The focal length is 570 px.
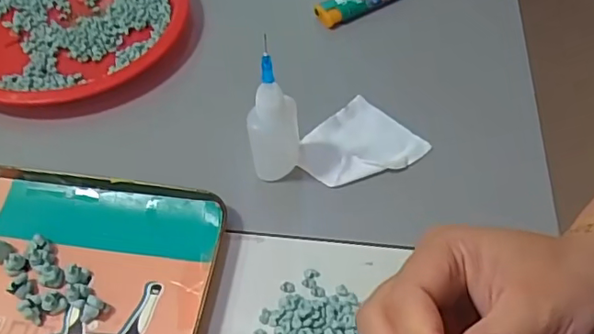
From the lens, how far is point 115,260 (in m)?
0.319

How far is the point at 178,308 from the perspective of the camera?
0.299 metres

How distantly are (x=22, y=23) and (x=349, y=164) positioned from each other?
28.2 centimetres

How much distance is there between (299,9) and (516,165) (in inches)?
18.27

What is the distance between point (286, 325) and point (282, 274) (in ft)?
0.101

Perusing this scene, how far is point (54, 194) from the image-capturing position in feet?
1.135

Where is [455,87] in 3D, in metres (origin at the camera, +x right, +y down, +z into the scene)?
(0.230, -0.115, 0.818)

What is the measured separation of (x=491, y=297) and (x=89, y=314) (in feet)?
0.658

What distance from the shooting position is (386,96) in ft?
2.668

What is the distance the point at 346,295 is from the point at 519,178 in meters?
0.711

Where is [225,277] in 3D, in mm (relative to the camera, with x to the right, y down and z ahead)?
(-39, 61, 312)

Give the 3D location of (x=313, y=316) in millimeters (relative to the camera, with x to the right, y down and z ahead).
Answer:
(8, 77, 290)

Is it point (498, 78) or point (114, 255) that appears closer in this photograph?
point (114, 255)

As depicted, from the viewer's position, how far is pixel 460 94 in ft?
2.718

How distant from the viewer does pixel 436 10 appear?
69.6 centimetres

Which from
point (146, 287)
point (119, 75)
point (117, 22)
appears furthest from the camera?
point (117, 22)

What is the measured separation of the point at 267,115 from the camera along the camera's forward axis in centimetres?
30.9

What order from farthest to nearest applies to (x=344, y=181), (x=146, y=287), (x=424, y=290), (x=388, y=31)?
1. (x=388, y=31)
2. (x=344, y=181)
3. (x=146, y=287)
4. (x=424, y=290)

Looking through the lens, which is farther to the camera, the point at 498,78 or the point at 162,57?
the point at 498,78

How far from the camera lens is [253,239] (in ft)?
1.073

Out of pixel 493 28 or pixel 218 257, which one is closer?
pixel 218 257

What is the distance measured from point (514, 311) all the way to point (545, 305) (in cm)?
1.3

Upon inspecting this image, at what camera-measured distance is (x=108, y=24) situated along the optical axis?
43.5 cm
